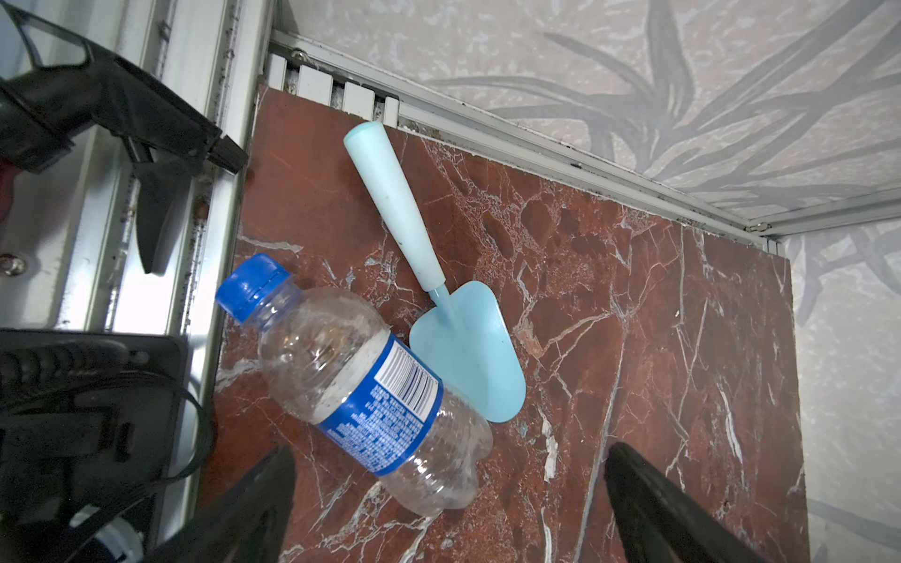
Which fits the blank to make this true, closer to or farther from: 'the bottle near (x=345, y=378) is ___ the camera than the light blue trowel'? Closer to.
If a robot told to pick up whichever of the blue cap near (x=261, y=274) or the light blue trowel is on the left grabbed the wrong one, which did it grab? The light blue trowel.
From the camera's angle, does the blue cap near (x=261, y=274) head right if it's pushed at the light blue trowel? Yes.
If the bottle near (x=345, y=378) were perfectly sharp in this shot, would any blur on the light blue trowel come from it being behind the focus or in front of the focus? Behind the focus.
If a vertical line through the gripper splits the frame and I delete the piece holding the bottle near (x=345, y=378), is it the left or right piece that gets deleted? Left.
